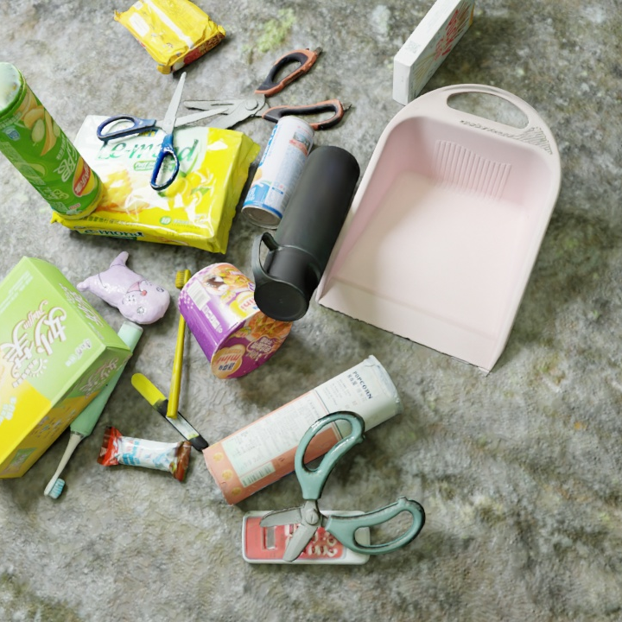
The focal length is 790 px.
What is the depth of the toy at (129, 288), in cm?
97.0
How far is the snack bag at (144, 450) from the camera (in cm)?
90.2
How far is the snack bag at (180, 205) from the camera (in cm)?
99.9
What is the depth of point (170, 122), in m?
0.974
